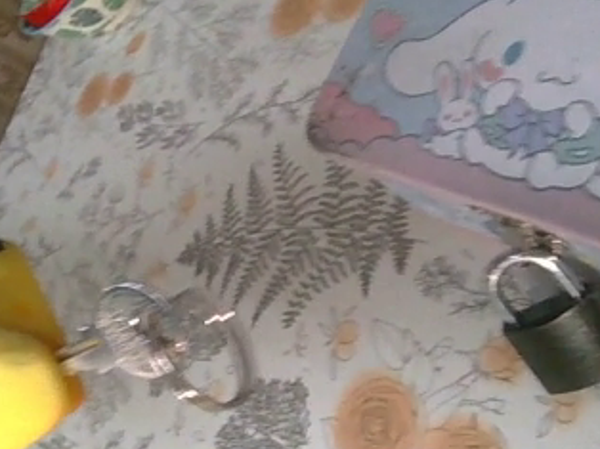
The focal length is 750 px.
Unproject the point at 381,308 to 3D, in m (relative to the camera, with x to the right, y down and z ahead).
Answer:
(0.033, 0.035, 0.313)

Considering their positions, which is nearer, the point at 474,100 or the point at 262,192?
the point at 474,100

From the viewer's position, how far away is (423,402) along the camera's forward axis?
0.930 ft

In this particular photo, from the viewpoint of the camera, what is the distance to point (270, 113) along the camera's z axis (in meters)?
0.413

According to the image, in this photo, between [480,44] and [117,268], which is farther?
[117,268]

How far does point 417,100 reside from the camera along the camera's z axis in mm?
238

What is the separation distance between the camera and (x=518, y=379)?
0.262 metres

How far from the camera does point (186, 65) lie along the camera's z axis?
497mm

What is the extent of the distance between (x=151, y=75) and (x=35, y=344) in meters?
0.425

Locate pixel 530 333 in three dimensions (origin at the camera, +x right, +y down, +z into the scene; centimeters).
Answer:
(7.1, 3.4, 23.5)

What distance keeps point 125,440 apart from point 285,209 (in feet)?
0.491

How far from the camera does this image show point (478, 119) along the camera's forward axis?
220mm

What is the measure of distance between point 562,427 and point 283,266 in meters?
0.155

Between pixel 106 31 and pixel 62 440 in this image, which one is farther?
pixel 106 31

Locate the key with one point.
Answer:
(136,329)

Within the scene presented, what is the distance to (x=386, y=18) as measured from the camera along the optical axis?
0.263 metres

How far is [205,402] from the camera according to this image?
1.173 feet

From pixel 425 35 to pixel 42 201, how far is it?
15.82 inches
